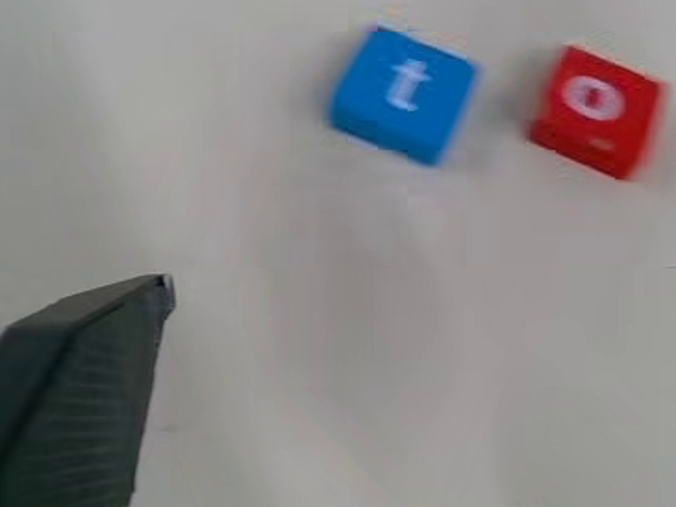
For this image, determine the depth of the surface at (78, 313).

8.3cm

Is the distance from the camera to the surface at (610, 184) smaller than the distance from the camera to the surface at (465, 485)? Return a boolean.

false

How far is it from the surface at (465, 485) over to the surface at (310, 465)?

3.1cm

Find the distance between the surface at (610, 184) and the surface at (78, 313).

14.2cm

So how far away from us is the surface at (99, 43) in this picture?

19.0cm

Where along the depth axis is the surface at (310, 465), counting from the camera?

14.5cm

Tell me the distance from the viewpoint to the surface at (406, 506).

14.3cm

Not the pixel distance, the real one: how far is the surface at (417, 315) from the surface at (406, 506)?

4.1cm

